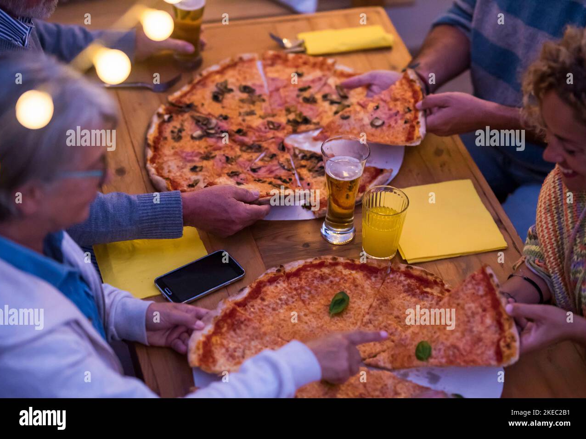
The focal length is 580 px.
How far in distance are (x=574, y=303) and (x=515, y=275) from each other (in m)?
0.21

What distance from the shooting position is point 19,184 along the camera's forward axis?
1.30 m

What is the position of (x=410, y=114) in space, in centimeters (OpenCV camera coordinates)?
(57, -50, 277)

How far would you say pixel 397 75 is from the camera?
298 cm

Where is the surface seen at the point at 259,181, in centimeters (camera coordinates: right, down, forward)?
(-15, -17, 259)

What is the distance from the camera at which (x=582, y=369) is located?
1.83 meters

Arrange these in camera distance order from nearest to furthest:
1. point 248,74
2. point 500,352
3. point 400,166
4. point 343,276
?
point 500,352 → point 343,276 → point 400,166 → point 248,74

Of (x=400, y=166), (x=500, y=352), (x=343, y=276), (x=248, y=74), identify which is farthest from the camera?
(x=248, y=74)

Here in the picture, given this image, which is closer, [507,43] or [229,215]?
[229,215]

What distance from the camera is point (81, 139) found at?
1345 mm

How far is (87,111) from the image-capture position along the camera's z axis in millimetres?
1338

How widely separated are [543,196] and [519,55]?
1135 millimetres

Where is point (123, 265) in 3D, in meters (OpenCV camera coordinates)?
(-0.63, 0.17, 2.16)

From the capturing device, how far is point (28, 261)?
1461 mm

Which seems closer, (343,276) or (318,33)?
(343,276)

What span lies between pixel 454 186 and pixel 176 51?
1.66 m

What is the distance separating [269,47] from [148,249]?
162 cm

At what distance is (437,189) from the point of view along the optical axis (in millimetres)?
2500

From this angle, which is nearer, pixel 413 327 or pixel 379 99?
pixel 413 327

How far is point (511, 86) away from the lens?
3.06 m

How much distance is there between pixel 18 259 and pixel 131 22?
92.5 inches

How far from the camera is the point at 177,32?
10.2 feet

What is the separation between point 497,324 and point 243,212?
1.00 metres
